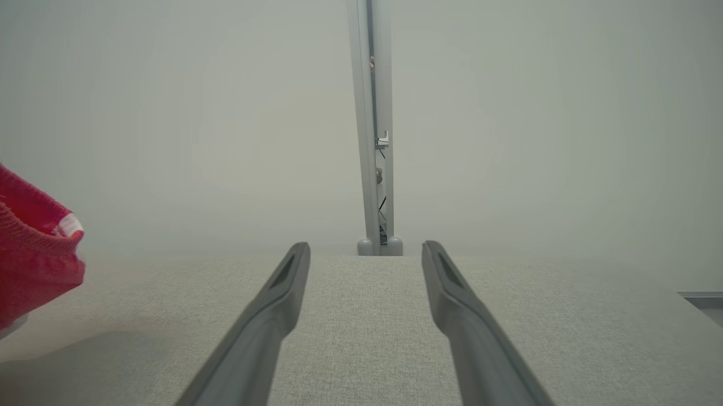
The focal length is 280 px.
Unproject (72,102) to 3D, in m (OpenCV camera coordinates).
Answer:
(-0.682, -0.289, 0.627)

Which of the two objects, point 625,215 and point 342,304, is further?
point 625,215

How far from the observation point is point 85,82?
0.606 meters

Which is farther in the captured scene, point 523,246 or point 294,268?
point 523,246

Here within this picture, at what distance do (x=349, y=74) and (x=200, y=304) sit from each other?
0.491 metres

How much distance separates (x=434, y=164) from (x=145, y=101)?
668 millimetres

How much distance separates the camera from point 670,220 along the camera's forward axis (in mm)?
595

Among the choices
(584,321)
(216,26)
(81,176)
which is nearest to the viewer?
(584,321)

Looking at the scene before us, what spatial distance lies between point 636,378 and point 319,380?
10.26 inches

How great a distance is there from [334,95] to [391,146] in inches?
6.30

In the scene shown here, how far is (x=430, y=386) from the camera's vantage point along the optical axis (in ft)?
0.718

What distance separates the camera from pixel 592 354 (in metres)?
0.238

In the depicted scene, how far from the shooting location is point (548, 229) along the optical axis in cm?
64.6

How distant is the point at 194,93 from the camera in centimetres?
60.3

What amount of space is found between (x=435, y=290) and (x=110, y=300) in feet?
1.454

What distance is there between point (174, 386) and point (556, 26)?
0.752 metres

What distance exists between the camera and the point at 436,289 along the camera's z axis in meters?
0.086

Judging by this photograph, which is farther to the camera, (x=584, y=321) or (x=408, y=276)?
(x=408, y=276)

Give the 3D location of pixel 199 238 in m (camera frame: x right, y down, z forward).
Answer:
(-0.442, 0.040, 0.760)

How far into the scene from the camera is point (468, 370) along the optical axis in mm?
66

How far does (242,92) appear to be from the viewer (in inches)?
23.33

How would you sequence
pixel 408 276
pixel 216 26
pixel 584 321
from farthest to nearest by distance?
pixel 216 26 > pixel 408 276 > pixel 584 321

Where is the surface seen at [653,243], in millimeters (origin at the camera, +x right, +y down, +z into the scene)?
(692, 47, 625)
